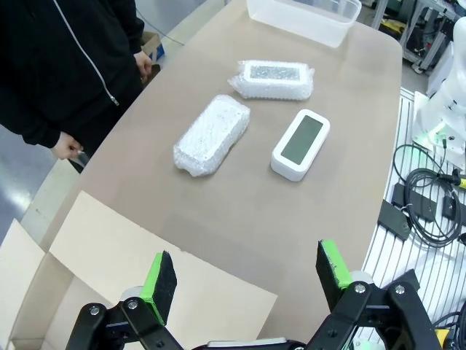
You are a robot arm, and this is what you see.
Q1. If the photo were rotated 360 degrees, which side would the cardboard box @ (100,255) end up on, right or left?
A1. left

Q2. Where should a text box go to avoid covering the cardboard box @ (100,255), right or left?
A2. right

